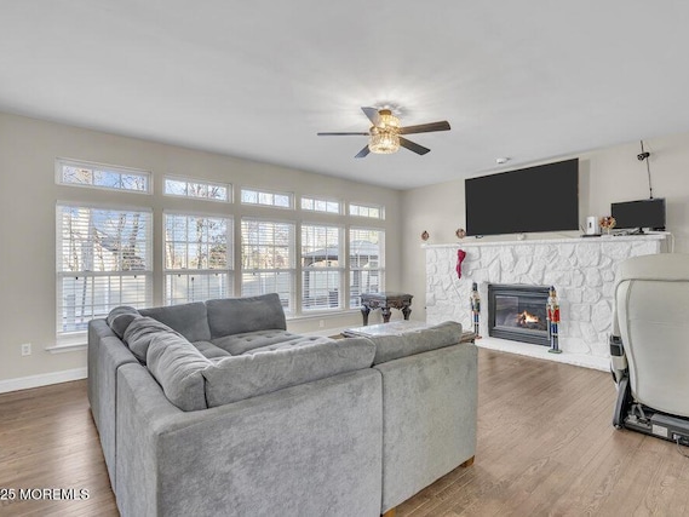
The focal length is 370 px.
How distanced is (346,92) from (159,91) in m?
1.58

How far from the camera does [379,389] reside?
1.76 meters

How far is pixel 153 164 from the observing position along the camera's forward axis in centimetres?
450

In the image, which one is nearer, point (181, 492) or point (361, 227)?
point (181, 492)

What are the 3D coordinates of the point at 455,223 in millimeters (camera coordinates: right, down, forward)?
(1923, -603, 6255)

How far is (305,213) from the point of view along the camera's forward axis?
589cm

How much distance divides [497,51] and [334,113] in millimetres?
1554

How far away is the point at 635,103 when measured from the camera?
324 centimetres

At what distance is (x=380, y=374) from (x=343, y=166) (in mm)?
4202

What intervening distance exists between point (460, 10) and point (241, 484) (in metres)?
2.58

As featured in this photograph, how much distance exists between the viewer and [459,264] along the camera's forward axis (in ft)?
19.3

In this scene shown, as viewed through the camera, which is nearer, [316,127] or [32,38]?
[32,38]

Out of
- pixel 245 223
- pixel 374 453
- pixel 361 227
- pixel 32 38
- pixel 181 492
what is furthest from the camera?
pixel 361 227

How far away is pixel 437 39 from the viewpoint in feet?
7.74

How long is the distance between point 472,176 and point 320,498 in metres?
5.41

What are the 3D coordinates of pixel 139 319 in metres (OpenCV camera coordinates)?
(-1.46, 0.43, 2.69)

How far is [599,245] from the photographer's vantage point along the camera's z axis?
177 inches

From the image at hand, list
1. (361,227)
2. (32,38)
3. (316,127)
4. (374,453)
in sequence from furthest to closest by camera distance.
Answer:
(361,227) > (316,127) > (32,38) > (374,453)

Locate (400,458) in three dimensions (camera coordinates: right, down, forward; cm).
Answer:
(29, 102, 186)

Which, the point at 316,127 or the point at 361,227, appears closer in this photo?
the point at 316,127

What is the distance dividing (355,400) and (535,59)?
2.61m

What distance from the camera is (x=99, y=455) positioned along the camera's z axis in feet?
8.24

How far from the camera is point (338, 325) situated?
20.6 feet
